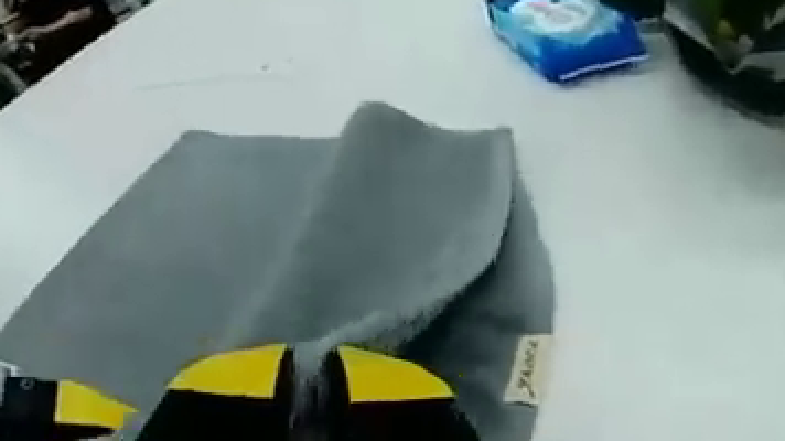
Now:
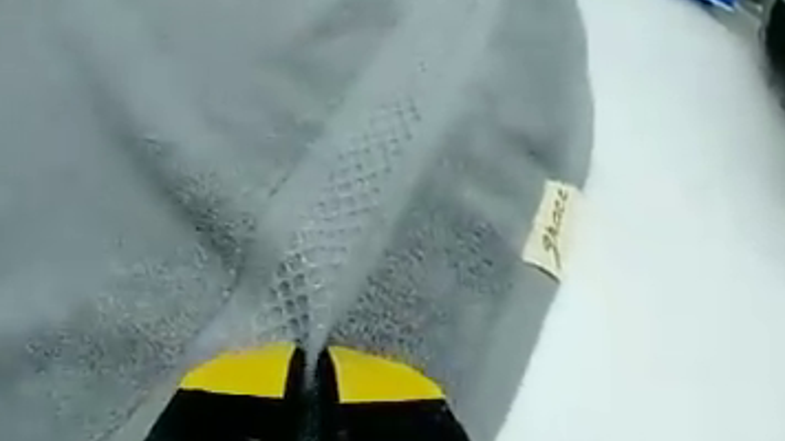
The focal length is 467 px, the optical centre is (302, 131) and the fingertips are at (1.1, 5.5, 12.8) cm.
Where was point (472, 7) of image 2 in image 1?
[417, 213]
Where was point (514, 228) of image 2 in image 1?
[491, 382]
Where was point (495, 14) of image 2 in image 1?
[436, 219]
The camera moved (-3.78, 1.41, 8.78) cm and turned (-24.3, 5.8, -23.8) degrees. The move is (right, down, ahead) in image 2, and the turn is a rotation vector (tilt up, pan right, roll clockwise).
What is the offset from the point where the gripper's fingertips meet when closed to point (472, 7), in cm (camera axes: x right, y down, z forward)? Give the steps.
Match in image 1: (417, 213)
Lens distortion: too large to triangulate
Depth: about 19.3 cm
Right of the camera: about 7.6 cm
Down from the camera: about -5.5 cm
From the fingertips = (right, down, depth) - fingertips = (7.6, -5.5, 19.3) - (1.1, 5.5, 12.8) = (6.5, -11.0, 6.5) cm
Between the fingers? no
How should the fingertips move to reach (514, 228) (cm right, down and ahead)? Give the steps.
Match in image 1: (491, 382)
Lens distortion: noticeable, but triangulation still works here
Corrected for the turn = (491, 382) rotated by (24.3, -5.8, 23.8) degrees = (356, 200)
Parallax in x = 356 - 514 = -158 px
Pixels from centre = 356 - 302 = 54 px
Depth = (focal length * move right - pixels from centre * move ahead) / parallax = (467 * (-3.78) - 54 * 8.78) / (-158) = (-1765.26 - 474.12) / (-158) = -2239.38 / (-158) = 14.2 cm
Right of the camera: about 7.1 cm
Down from the camera: about 3.2 cm
From the fingertips = (right, down, depth) - fingertips = (7.1, 3.2, 14.2) - (1.1, 5.5, 12.8) = (6.0, -2.3, 1.4) cm
Between the fingers? no
